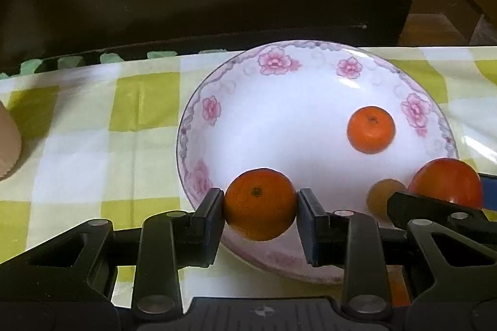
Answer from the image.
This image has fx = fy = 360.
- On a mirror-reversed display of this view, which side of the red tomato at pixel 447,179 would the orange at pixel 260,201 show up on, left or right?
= right
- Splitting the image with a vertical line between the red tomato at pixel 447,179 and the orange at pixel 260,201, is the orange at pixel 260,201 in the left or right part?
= left
